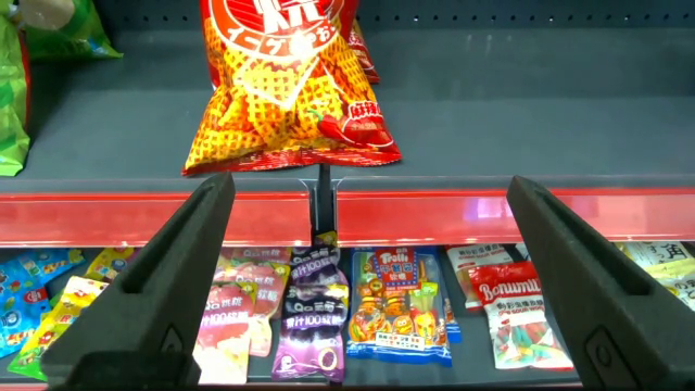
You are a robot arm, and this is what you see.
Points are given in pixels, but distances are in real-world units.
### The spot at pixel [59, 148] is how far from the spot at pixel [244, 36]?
Around 21.3 cm.

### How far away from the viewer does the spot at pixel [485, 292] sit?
Around 63.4 cm.

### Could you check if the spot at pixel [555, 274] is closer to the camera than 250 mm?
Yes.

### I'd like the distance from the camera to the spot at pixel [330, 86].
Around 24.8 cm.

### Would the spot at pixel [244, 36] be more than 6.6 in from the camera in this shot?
Yes.

